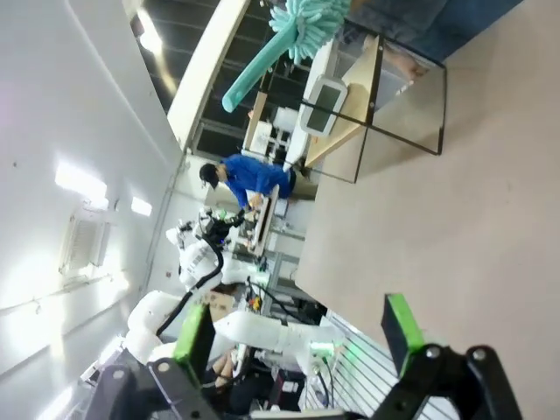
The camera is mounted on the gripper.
Estimate how far the spot at <320, 357> lies from the spot at <445, 322> in the physical scene. (in inches) Digits only. Answer: 30.2
Tell me if the spot at <320, 357> is farther away than the spot at <402, 388>. Reply YES or NO. Answer: YES
What's the camera-distance offset of the spot at <465, 87> beyond the spot at <502, 381>? (in inches) Digits only. Answer: 16.8
how much behind the spot at <445, 322> is the spot at <254, 338>
(in inches) Digits only. Answer: 26.9
Depth reading at the spot at <518, 136>? (in inches) Digits only. Answer: 13.5
Determine the distance from the spot at <254, 338> to the spot at <402, 388>. (in inches) Digits only. Answer: 43.4
